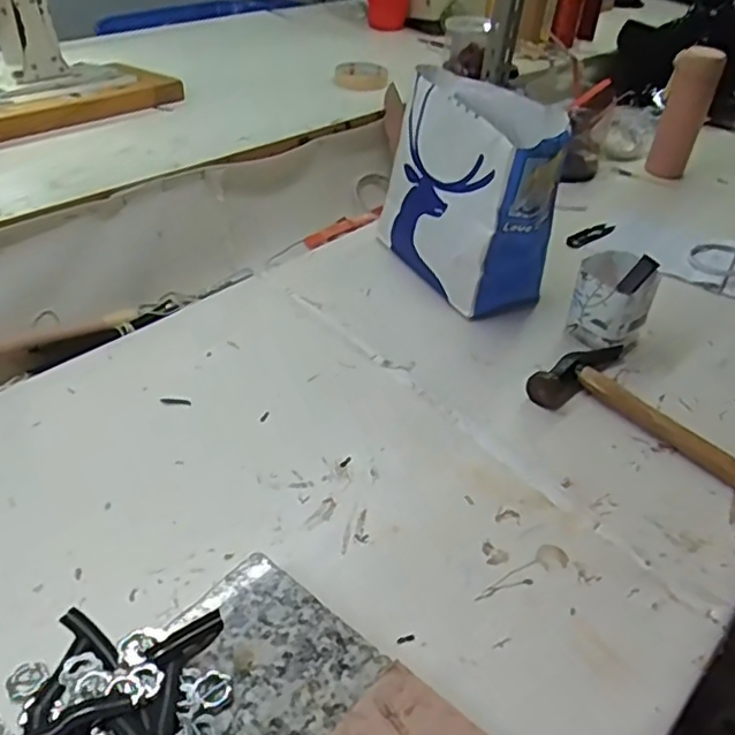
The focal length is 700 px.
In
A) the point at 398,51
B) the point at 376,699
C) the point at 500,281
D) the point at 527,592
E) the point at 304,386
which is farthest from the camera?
the point at 398,51

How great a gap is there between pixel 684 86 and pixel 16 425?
3.397 feet

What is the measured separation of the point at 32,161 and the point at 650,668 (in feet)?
2.741

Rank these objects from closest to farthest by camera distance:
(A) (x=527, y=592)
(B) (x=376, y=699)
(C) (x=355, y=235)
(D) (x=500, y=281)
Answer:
(B) (x=376, y=699)
(A) (x=527, y=592)
(D) (x=500, y=281)
(C) (x=355, y=235)

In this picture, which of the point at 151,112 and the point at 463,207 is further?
the point at 151,112

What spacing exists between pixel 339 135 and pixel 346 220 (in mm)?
119

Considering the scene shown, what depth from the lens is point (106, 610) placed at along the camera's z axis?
0.503 meters

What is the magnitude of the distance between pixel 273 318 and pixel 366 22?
89.4cm

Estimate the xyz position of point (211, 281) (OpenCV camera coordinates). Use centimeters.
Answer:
(-19.8, -10.9, 88.4)

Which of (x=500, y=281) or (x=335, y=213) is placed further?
(x=335, y=213)

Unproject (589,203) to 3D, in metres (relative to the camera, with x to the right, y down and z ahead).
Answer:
(0.339, -0.251, 1.067)

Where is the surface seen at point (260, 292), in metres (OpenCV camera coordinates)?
(-0.125, -0.089, 0.820)

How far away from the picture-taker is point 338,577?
21.23 inches

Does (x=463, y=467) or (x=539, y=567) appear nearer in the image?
(x=539, y=567)

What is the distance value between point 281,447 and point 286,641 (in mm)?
203

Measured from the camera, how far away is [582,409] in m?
0.715

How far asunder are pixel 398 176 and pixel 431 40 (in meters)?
0.598

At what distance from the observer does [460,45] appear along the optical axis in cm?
115.7

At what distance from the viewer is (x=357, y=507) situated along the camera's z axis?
59.3cm

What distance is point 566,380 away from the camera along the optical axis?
2.329ft

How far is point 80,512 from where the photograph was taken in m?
0.566

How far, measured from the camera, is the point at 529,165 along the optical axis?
0.695 meters

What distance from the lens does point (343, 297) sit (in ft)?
2.708
